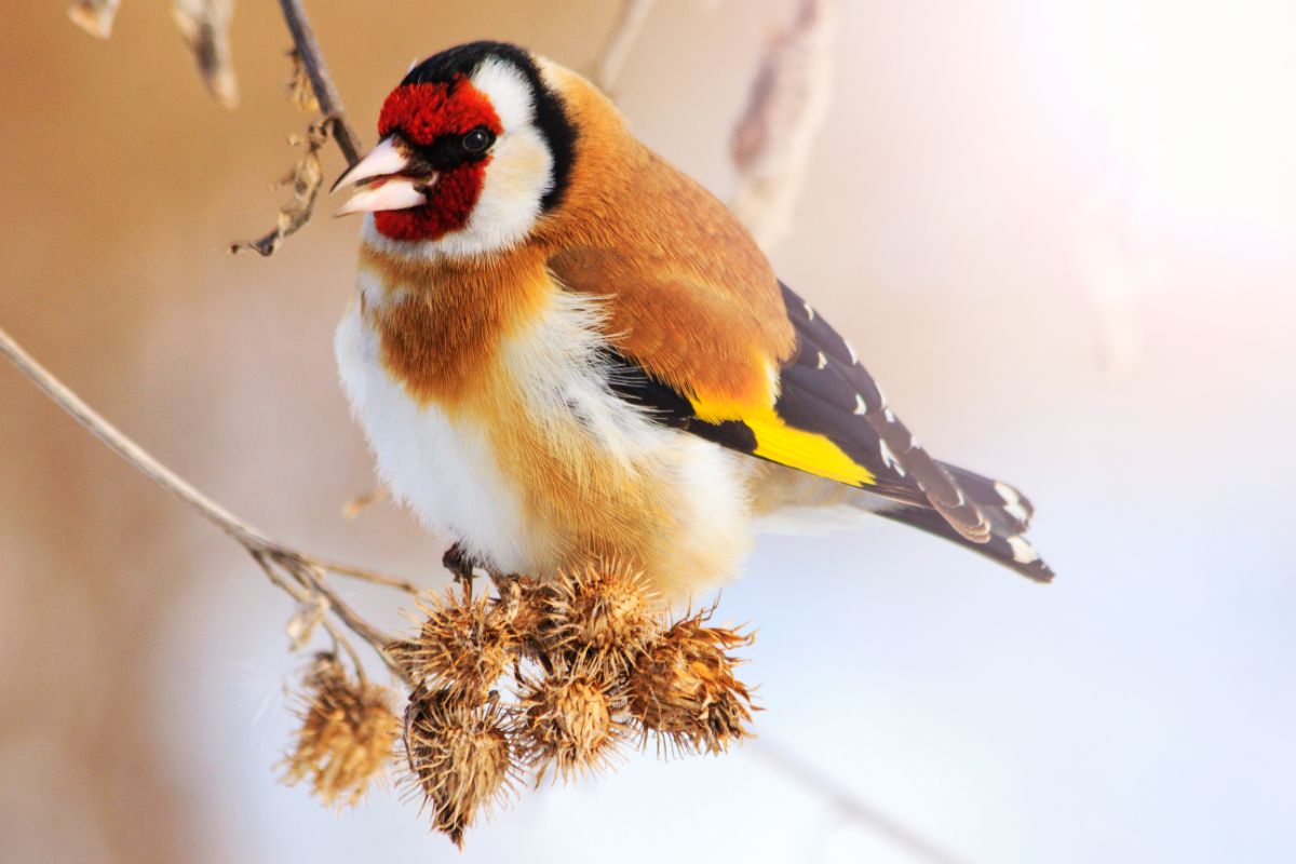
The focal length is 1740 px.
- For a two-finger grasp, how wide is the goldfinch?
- 60 millimeters
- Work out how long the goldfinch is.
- Approximately 113 millimeters.
